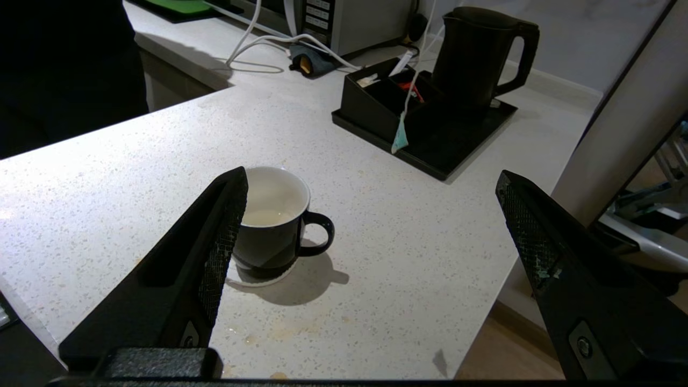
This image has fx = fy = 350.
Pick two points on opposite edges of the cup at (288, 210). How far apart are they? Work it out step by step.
Physical span ≈ 10.6 cm
Endpoints: (278, 275), (294, 174)
Span in pixels = √((294 − 278)² + (275 − 174)²) = 102 px
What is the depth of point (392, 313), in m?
0.37
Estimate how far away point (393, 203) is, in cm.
49.5
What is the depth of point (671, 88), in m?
0.75
